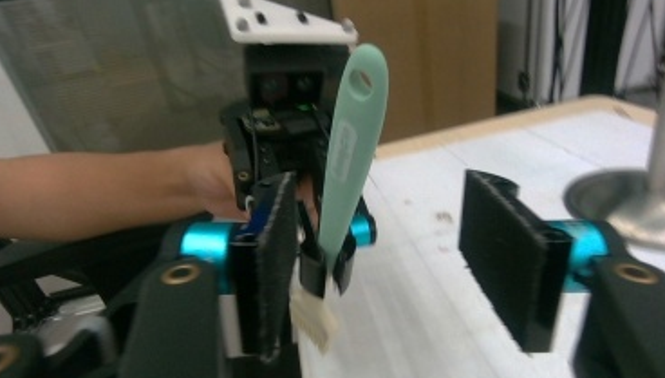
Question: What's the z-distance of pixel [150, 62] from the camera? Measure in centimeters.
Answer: Somewhere near 203.8 centimeters.

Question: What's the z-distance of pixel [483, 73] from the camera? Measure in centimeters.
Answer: Somewhere near 184.1 centimeters.

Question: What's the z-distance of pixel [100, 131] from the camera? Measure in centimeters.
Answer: Somewhere near 215.2 centimeters.

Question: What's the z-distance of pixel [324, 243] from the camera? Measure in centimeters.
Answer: Somewhere near 16.6 centimeters.

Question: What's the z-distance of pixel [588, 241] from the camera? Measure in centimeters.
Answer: Somewhere near 7.1 centimeters.

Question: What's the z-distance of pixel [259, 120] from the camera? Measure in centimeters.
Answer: Somewhere near 22.7 centimeters.

